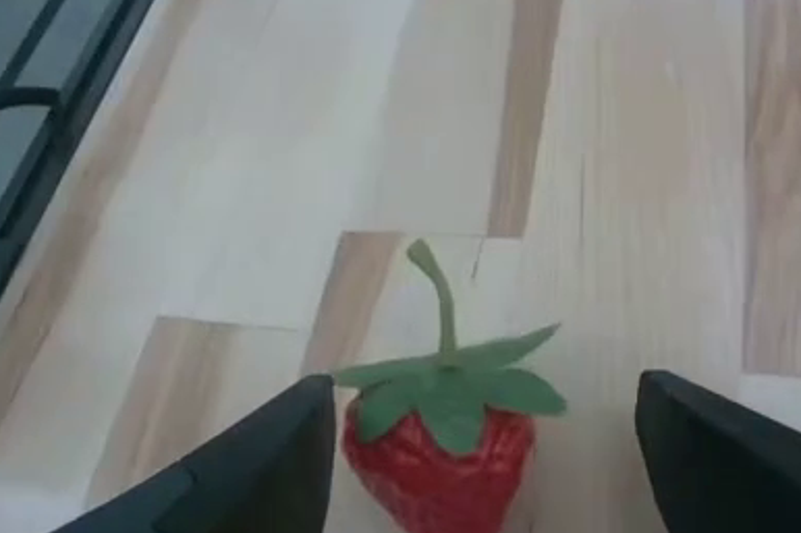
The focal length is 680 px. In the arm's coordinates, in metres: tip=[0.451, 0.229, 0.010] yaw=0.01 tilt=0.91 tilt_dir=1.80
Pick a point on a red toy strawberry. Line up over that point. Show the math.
Red toy strawberry: pixel (443, 486)
Spot straight below the gripper: (489, 396)
Error right in the picture ≈ -0.006 m
Error up in the picture ≈ -0.016 m
Picture right, in the arm's axes = (cos(yaw), sin(yaw)) = (cos(0.01), sin(0.01)) = (1.000, 0.010)
Picture up, in the arm's axes = (-sin(yaw), cos(yaw)) = (-0.010, 1.000)
Move = error right × picture right + error up × picture up = -0.006 × (1.000, 0.010) + (-0.016) × (-0.010, 1.000) = (-0.006, -0.016) m
Goal = tip + move = (0.451, 0.229) + (-0.006, -0.016) = (0.445, 0.213) m
Length of the move = √((-0.006)² + (-0.016)²) = 0.017 m
Lined up before moving (within 0.02 m)? 0.017 < 0.02, so yes
